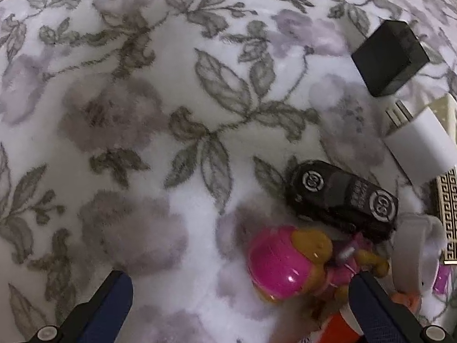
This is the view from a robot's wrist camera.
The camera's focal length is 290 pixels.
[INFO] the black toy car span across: 3.3 cm
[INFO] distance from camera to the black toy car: 14.9 cm
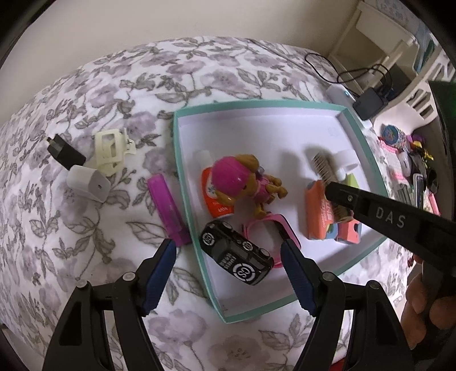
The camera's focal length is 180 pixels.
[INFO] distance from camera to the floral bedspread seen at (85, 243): 15.5 cm
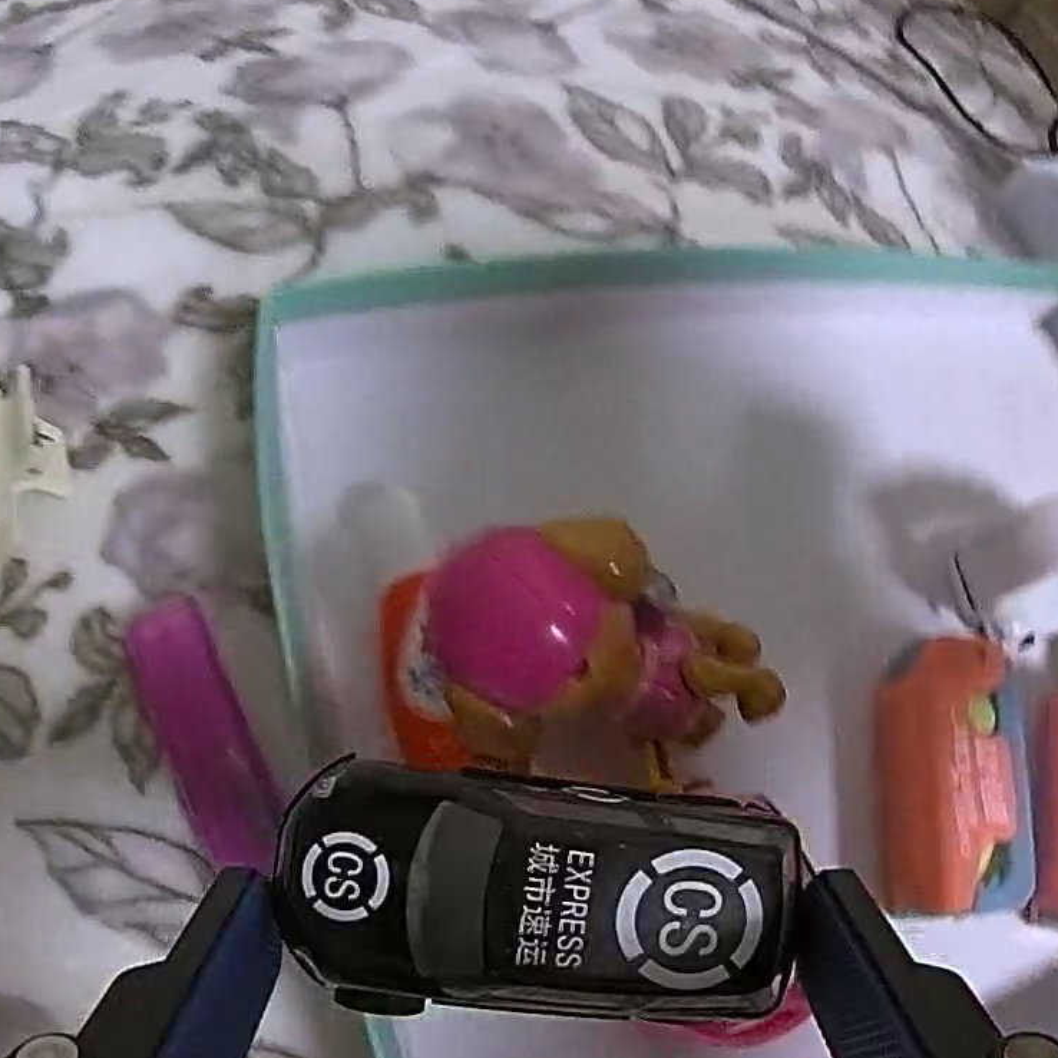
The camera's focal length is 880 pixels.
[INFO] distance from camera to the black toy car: 10.3 cm
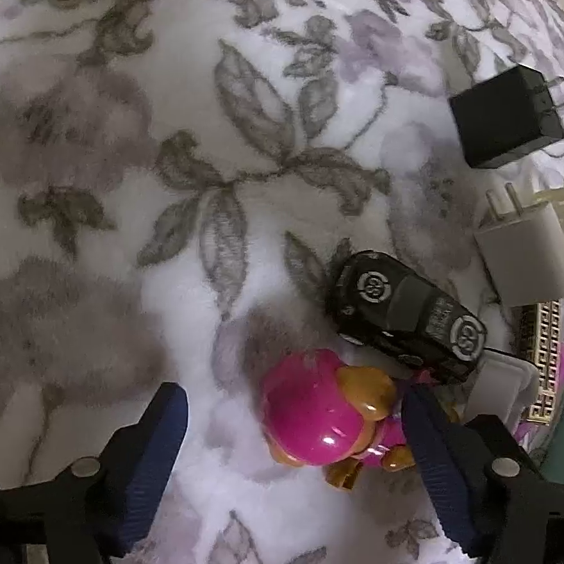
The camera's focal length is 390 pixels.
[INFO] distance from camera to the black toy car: 13.8 cm
